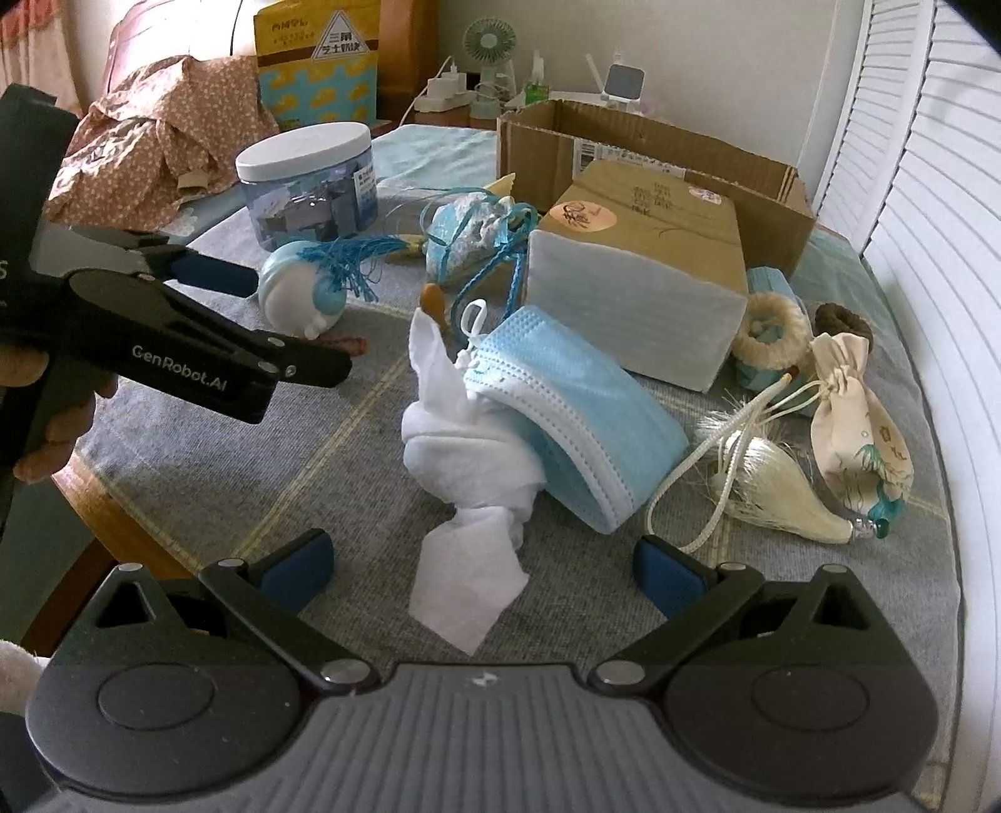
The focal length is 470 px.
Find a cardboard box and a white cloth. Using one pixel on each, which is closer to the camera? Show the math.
Cardboard box: pixel (634, 258), depth ≈ 17.5 cm
White cloth: pixel (467, 453), depth ≈ 14.1 cm
Depths: 14.1 < 17.5
Answer: white cloth
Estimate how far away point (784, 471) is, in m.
0.15
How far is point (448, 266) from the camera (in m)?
0.23
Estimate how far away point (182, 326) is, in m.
0.12
